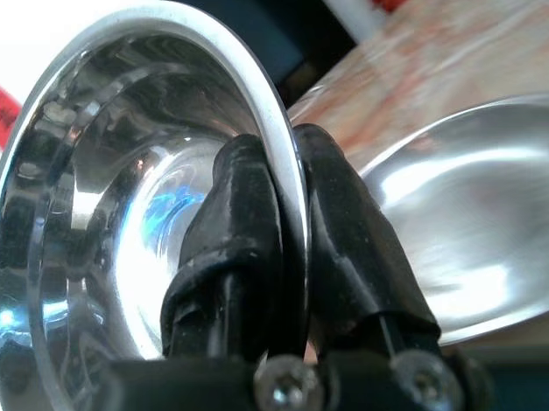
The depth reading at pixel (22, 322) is 0.144 m.
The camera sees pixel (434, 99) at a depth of 0.424 m.
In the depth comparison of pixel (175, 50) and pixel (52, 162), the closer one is pixel (175, 50).
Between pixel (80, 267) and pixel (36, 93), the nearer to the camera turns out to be pixel (36, 93).
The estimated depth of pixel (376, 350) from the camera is 0.068 m.
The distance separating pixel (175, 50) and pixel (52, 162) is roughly 0.083 m.
